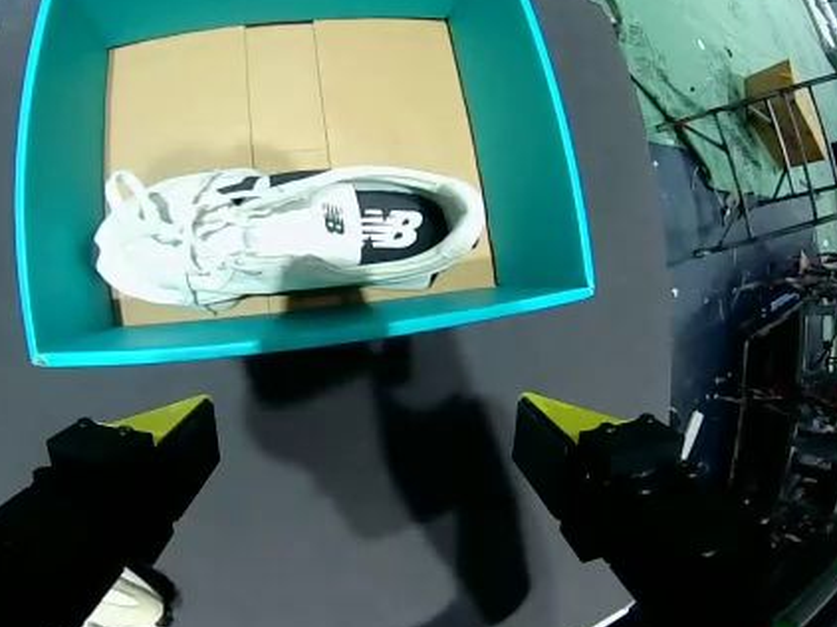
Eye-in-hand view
1. How far back from the lens is the white shoe?
The white shoe sits about 0.262 m away.
2. Ignore everything else; how wide is the white shoe?
0.075 m or so.
